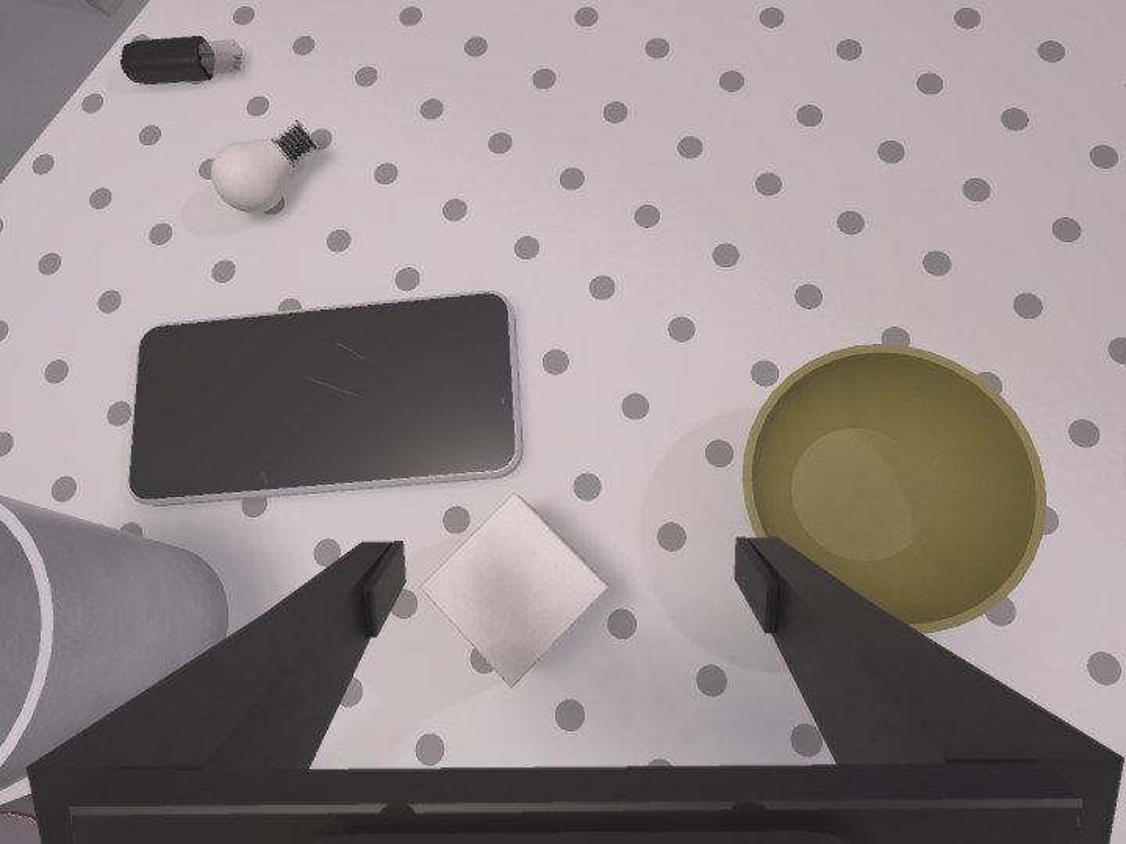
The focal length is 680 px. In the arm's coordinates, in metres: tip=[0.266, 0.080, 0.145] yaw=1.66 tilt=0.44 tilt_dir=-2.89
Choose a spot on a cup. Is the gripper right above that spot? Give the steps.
Cup: pixel (91, 624)
Where the gripper would land: (583, 564)
Gap right in the picture ≈ -0.127 m
Gap up in the picture ≈ -0.015 m
Picture right, in the arm's axes = (cos(yaw), sin(yaw)) = (cos(1.66), sin(1.66)) = (-0.089, 0.996)
Picture up, in the arm's axes = (-sin(yaw), cos(yaw)) = (-0.996, -0.089)
Move = gap right * picture right + gap up * picture up = -0.127 * (-0.089, 0.996) + (-0.015) * (-0.996, -0.089) = (0.026, -0.125) m
Goal = tip + move = (0.266, 0.080) + (0.026, -0.125) = (0.292, -0.045) m
Distance to move = sqrt(0.026^2 + (-0.125)^2) = 0.128 m
Lined up (within 0.02 m)? 0.128 >= 0.02, so no
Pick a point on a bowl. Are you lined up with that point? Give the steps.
Bowl: pixel (900, 482)
Where the gripper would land: (583, 564)
Gap right in the picture ≈ 0.112 m
Gap up in the picture ≈ 0.029 m
Picture right, in the arm's axes = (cos(yaw), sin(yaw)) = (cos(1.66), sin(1.66)) = (-0.089, 0.996)
Picture up, in the arm's axes = (-sin(yaw), cos(yaw)) = (-0.996, -0.089)
Move = gap right * picture right + gap up * picture up = 0.112 * (-0.089, 0.996) + 0.029 * (-0.996, -0.089) = (-0.039, 0.109) m
Goal = tip + move = (0.266, 0.080) + (-0.039, 0.109) = (0.227, 0.189) m
Distance to move = sqrt((-0.039)^2 + 0.109^2) = 0.116 m
Lined up (within 0.02 m)? 0.116 >= 0.02, so no
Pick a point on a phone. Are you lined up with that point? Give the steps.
Phone: pixel (327, 400)
Where the gripper would land: (583, 564)
Gap right in the picture ≈ -0.101 m
Gap up in the picture ≈ 0.064 m
Picture right, in the arm's axes = (cos(yaw), sin(yaw)) = (cos(1.66), sin(1.66)) = (-0.089, 0.996)
Picture up, in the arm's axes = (-sin(yaw), cos(yaw)) = (-0.996, -0.089)
Move = gap right * picture right + gap up * picture up = -0.101 * (-0.089, 0.996) + 0.064 * (-0.996, -0.089) = (-0.055, -0.106) m
Goal = tip + move = (0.266, 0.080) + (-0.055, -0.106) = (0.211, -0.026) m
Distance to move = sqrt((-0.055)^2 + (-0.106)^2) = 0.119 m
Lined up (within 0.02 m)? 0.119 >= 0.02, so no
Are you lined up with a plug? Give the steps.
Plug: pixel (179, 60)
Where the gripper would land: (583, 564)
Gap right in the picture ≈ -0.179 m
Gap up in the picture ≈ 0.222 m
Picture right, in the arm's axes = (cos(yaw), sin(yaw)) = (cos(1.66), sin(1.66)) = (-0.089, 0.996)
Picture up, in the arm's axes = (-sin(yaw), cos(yaw)) = (-0.996, -0.089)
Move = gap right * picture right + gap up * picture up = -0.179 * (-0.089, 0.996) + 0.222 * (-0.996, -0.089) = (-0.205, -0.198) m
Goal = tip + move = (0.266, 0.080) + (-0.205, -0.198) = (0.061, -0.118) m
Distance to move = sqrt((-0.205)^2 + (-0.198)^2) = 0.285 m
Lined up (within 0.02 m)? 0.285 >= 0.02, so no
